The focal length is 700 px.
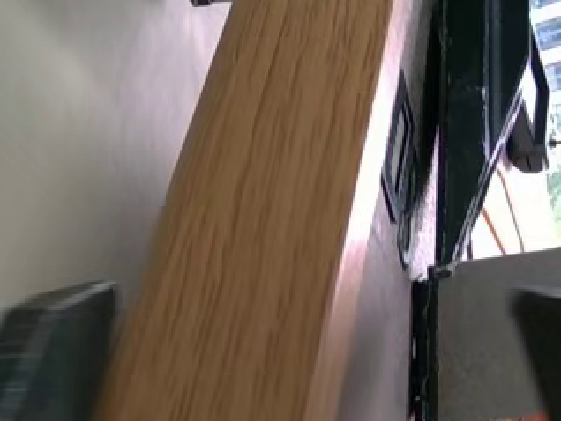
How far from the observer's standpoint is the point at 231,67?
0.10 metres

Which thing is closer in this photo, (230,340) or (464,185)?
(230,340)

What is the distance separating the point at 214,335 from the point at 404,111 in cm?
5.7

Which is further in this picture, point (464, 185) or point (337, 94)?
point (464, 185)

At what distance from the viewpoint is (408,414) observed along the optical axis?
122 millimetres

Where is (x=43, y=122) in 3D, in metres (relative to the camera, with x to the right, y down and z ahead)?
(-0.046, -0.017, 0.136)

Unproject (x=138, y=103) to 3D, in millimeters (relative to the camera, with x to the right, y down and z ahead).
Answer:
(-33, -25, 168)

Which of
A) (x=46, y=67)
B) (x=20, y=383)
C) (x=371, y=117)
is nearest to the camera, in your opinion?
(x=20, y=383)

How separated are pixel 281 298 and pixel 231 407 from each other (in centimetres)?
1.5

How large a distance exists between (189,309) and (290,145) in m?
0.03

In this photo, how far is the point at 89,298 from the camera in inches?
3.76

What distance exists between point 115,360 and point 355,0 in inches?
2.54

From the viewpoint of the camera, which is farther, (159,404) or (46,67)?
(46,67)

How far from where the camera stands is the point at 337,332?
3.40 inches

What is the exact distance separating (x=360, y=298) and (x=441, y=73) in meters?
0.07

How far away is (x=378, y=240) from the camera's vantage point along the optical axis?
4.20 inches

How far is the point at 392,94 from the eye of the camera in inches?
4.39

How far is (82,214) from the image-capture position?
5.50 inches

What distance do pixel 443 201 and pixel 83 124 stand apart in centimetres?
7.6

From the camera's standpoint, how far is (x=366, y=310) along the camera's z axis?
0.10m

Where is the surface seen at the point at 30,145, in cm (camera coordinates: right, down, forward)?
(-4.7, -1.2, 13.1)

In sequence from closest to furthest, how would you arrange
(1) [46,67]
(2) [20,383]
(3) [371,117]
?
(2) [20,383], (3) [371,117], (1) [46,67]

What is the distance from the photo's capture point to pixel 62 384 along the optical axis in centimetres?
8.2
